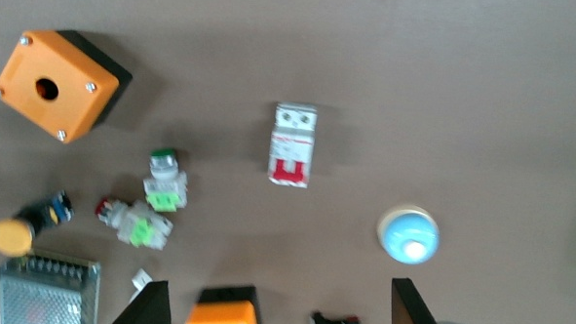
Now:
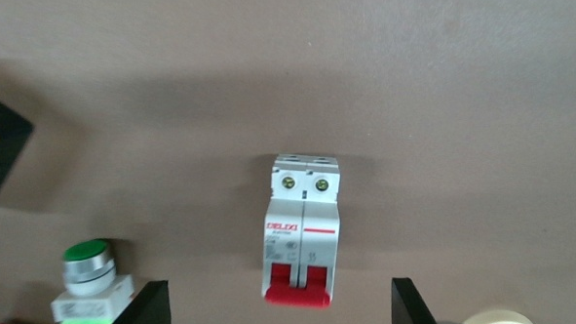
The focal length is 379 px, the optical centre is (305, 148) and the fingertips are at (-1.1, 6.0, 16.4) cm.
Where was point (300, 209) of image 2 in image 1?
[293, 131]
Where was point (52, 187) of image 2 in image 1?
[141, 114]
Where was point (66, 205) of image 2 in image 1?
[149, 126]
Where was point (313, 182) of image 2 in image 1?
[300, 118]
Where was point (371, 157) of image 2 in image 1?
[337, 107]
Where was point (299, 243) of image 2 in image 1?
[291, 148]
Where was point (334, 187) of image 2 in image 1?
[313, 122]
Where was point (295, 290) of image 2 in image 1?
[288, 173]
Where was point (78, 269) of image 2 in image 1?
[158, 164]
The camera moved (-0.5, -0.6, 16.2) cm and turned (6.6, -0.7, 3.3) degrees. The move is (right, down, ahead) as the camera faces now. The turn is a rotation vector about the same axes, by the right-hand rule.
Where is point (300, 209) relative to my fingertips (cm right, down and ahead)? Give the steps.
In image 1: (293, 131)
Lens distortion: small
Corrected for the turn = (293, 131) rotated by (-6.6, 0.7, -3.3) degrees = (298, 175)
Parallax in y = 175 - 209 = -34 px
Pixels from centre = 175 - 148 = 27 px
Depth = (focal length * move down - pixels from centre * move ahead) / parallax = (379 * (-0.6) - 27 * 16.2) / (-34) = (-227.4 - 437.4) / (-34) = -664.8 / (-34) = 19.6 cm
Right of the camera = (x - centre x) * depth / focal length = (300 - 305) * 19.6 / 379 = -0.3 cm
Down from the camera = (y - centre y) * depth / focal length = (209 - 148) * 19.6 / 379 = 3.2 cm
From the fingertips = (right, down, depth) - fingertips = (-0.3, 3.2, 19.6) - (-1.1, 6.0, 16.4) = (0.8, -2.8, 3.2) cm
Between the fingers? no
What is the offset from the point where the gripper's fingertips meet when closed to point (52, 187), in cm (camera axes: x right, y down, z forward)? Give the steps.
In image 1: (141, 114)
Lens distortion: small
Corrected for the turn = (141, 114) rotated by (-6.6, 0.7, -3.3) degrees = (146, 167)
Parallax in x = 146 - 52 = 94 px
Pixels from centre = 146 - 305 = -159 px
Depth = (focal length * move right - pixels from centre * move ahead) / parallax = (379 * (-0.5) - (-159) * 16.2) / 94 = (-189.5 - (-2575.8)) / 94 = 2386.3 / 94 = 25.4 cm
Right of the camera: about -17.2 cm
Down from the camera: about 2.6 cm
From the fingertips = (right, down, depth) - fingertips = (-17.2, 2.6, 25.4) - (-1.1, 6.0, 16.4) = (-16.1, -3.4, 9.0) cm
Between the fingers? no
